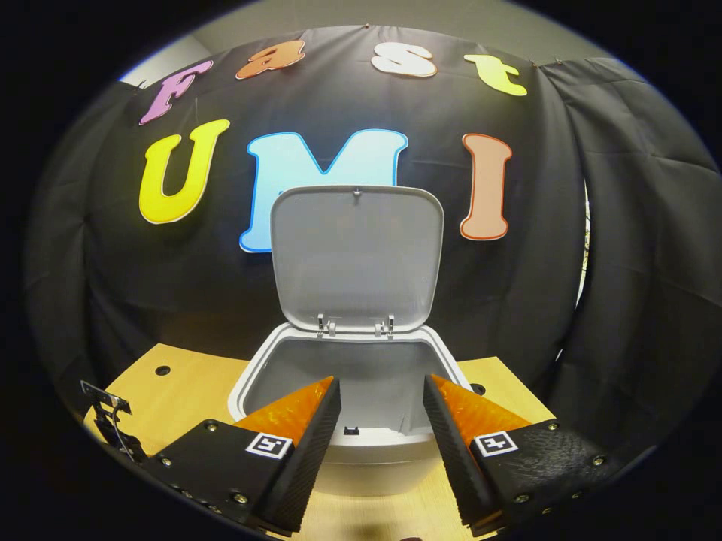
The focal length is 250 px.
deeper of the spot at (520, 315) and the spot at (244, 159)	spot at (520, 315)
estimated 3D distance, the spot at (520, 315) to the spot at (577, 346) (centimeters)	24.3
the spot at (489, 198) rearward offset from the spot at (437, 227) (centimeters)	24.4
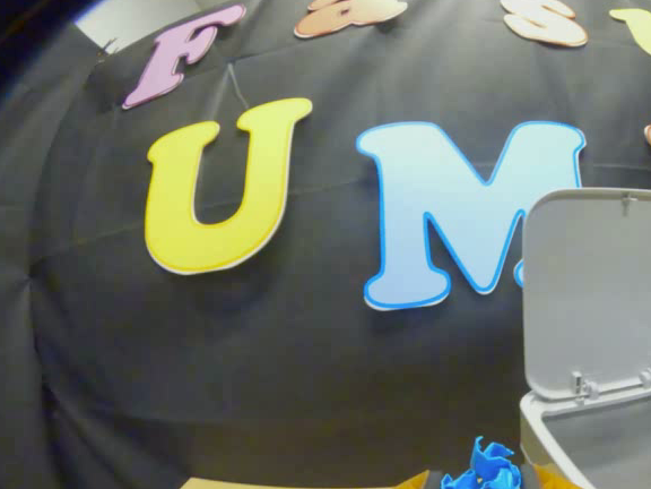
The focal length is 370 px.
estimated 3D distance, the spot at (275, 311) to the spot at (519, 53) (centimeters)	65.1
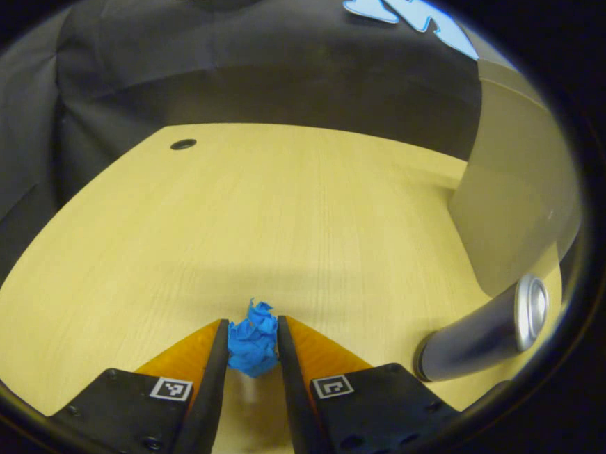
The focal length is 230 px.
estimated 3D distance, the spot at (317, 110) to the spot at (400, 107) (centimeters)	18.5
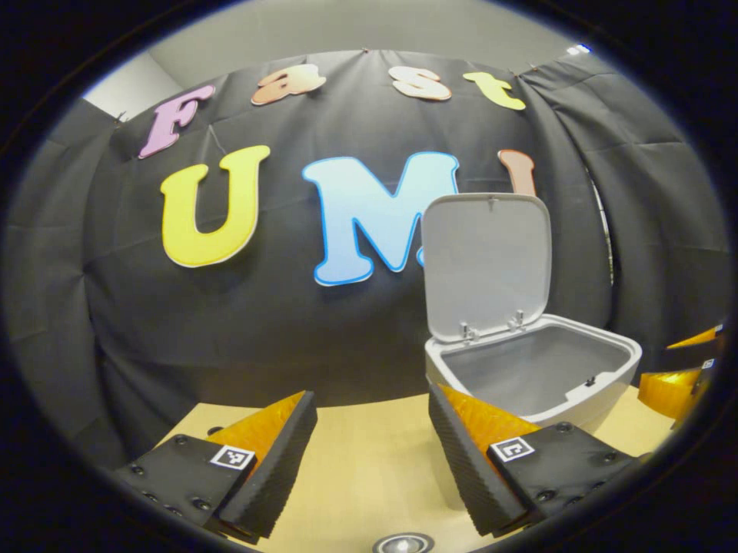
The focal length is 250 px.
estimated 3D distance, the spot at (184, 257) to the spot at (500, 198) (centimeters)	65.5
